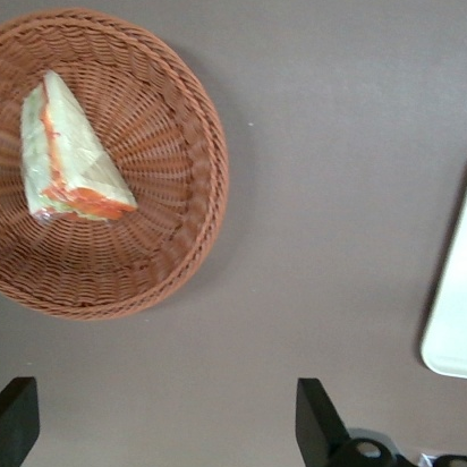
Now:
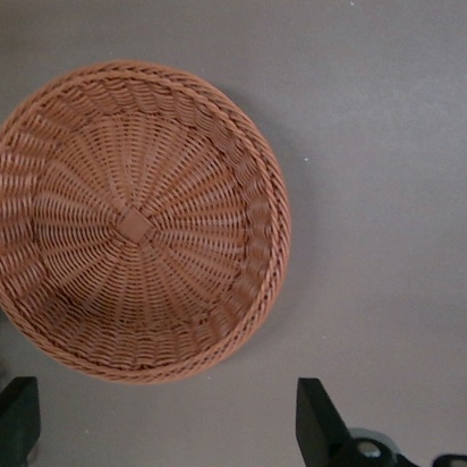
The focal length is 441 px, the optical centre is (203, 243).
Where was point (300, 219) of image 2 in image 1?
[241, 180]
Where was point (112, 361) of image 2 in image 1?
[55, 297]
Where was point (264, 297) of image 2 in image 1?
[199, 248]
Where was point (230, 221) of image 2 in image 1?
[175, 176]
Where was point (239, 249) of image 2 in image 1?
[182, 203]
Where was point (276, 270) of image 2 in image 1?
[211, 224]
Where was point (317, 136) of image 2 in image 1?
[263, 103]
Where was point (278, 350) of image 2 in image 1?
[211, 299]
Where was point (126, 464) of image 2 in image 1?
[64, 394]
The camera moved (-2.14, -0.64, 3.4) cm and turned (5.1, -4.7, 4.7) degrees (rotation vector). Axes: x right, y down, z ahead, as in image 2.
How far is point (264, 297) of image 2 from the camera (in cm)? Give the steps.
Match in image 1: (199, 248)
Lens distortion: small
With the camera's turn undone = (199, 248) rotated by (-5.1, 4.7, -4.7) degrees = (237, 286)
Parallax in x = 237 - 264 = -27 px
Pixels from centre = 237 - 203 = 34 px
Depth = (focal length * move right - pixels from centre * move ahead) / parallax = (441 * (-2.14) - 34 * 3.4) / (-27) = (-943.74 - 115.6) / (-27) = -1059.34 / (-27) = 39.2 cm
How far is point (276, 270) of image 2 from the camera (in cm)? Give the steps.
Match in image 1: (211, 224)
Lens distortion: small
With the camera's turn undone = (211, 224) rotated by (-5.1, 4.7, -4.7) degrees = (247, 261)
Parallax in x = 247 - 276 = -29 px
Pixels from centre = 247 - 203 = 44 px
Depth = (focal length * move right - pixels from centre * move ahead) / parallax = (441 * (-2.14) - 44 * 3.4) / (-29) = (-943.74 - 149.6) / (-29) = -1093.34 / (-29) = 37.7 cm
